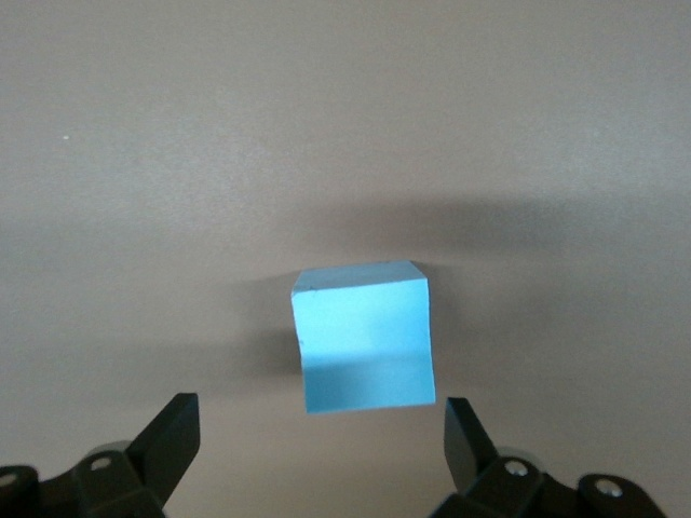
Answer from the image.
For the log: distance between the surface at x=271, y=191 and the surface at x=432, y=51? 11.4 centimeters
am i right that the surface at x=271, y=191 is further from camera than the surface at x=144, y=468 yes
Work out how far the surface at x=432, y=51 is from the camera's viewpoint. 22.2 centimeters
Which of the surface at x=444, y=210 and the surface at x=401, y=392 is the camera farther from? the surface at x=444, y=210
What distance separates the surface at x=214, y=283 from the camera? 23.6 centimeters
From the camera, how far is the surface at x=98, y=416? 24.4 centimeters
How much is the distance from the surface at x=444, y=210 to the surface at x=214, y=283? 13.5 centimeters
